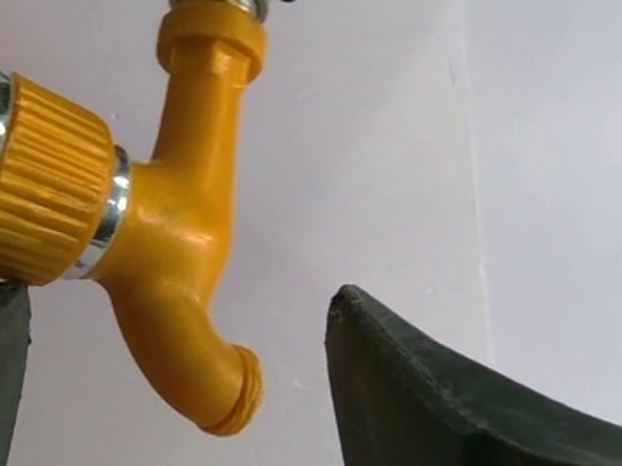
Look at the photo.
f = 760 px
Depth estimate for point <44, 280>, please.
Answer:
13.6 cm
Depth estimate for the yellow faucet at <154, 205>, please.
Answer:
14.7 cm
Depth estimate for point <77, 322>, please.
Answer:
69.4 cm
